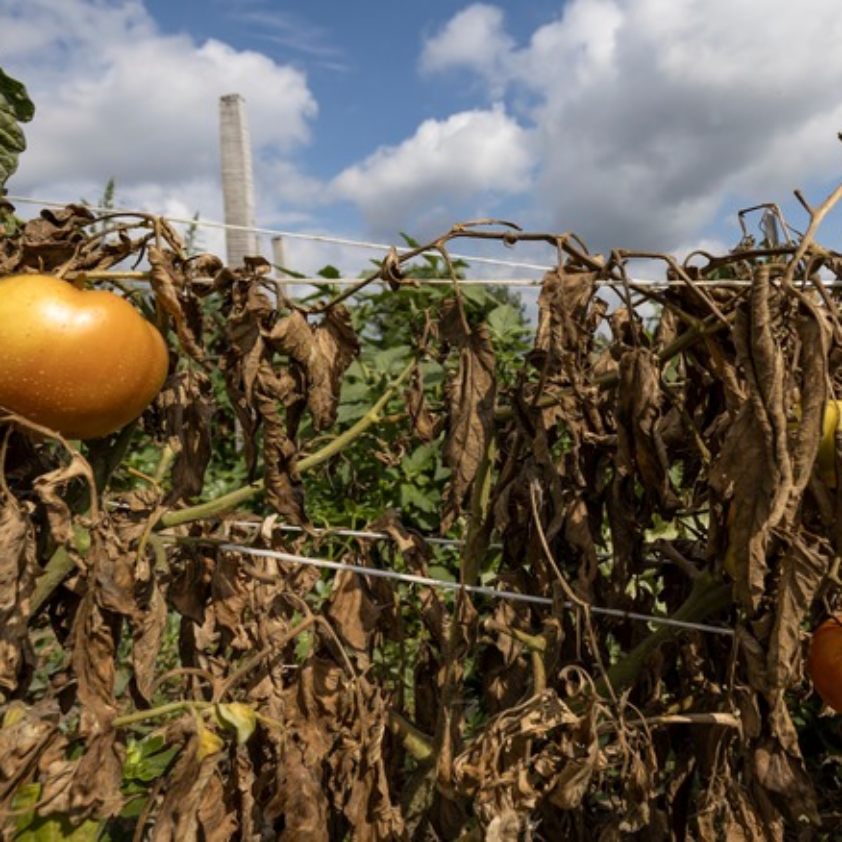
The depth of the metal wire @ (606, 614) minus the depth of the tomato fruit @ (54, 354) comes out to 11.3 centimeters.
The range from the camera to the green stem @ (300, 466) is 57.5 centimeters.
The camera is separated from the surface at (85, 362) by 48.3 centimeters.
